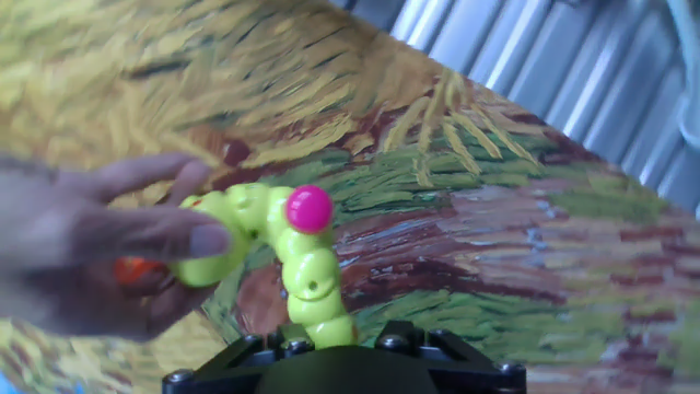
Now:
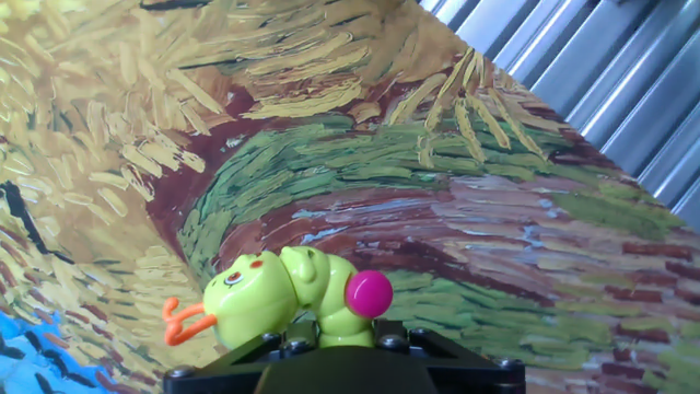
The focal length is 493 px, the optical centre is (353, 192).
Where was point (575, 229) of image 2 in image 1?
[574, 225]
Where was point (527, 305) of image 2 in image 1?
[541, 306]
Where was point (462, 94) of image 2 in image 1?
[447, 113]
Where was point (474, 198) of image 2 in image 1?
[475, 210]
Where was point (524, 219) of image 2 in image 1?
[525, 222]
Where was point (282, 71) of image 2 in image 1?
[273, 117]
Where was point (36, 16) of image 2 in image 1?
[18, 103]
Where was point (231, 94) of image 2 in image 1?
[226, 146]
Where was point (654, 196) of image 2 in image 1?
[640, 182]
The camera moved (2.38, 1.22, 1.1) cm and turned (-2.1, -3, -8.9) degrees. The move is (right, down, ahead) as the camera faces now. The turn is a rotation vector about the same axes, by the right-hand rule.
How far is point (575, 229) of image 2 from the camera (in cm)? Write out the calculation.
Match in image 1: (574, 225)
Lens distortion: small
With the camera's turn undone = (574, 225) rotated by (2.1, 3, 8.9) degrees = (598, 244)
Parallax in x = 598 - 575 = 23 px
Pixels from centre = 598 - 353 = 245 px
Depth = (focal length * move right - pixels from centre * move ahead) / parallax = (493 * 2.38 - 245 * 1.1) / 23 = (1173.34 - 269.5) / 23 = 903.84 / 23 = 39.3 cm
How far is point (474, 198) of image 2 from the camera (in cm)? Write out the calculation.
Match in image 1: (475, 210)
Lens distortion: small
With the camera's turn undone = (475, 210) rotated by (2.1, 3, 8.9) degrees = (500, 213)
Parallax in x = 500 - 474 = 26 px
Pixels from centre = 500 - 353 = 147 px
Depth = (focal length * move right - pixels from centre * move ahead) / parallax = (493 * 2.38 - 147 * 1.1) / 26 = (1173.34 - 161.7) / 26 = 1011.64 / 26 = 38.9 cm
